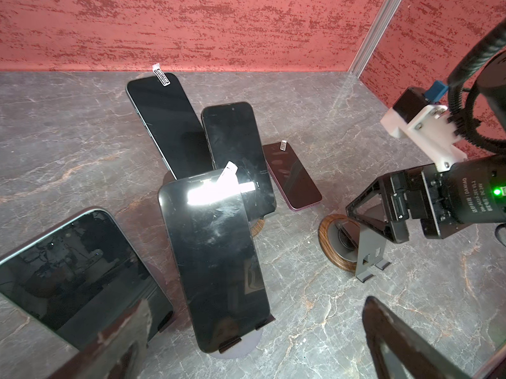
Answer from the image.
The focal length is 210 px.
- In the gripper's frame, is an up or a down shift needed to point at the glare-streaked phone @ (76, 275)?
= down
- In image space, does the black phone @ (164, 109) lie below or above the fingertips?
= Above
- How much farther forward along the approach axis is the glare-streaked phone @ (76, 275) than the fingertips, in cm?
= 5.5
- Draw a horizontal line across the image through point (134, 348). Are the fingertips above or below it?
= Above
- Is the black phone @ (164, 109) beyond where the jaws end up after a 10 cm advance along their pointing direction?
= Yes
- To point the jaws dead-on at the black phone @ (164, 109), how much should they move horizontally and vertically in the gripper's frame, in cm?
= 11.8 to the left, 4.7 up
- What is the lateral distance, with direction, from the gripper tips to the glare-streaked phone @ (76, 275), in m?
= 0.133 to the left
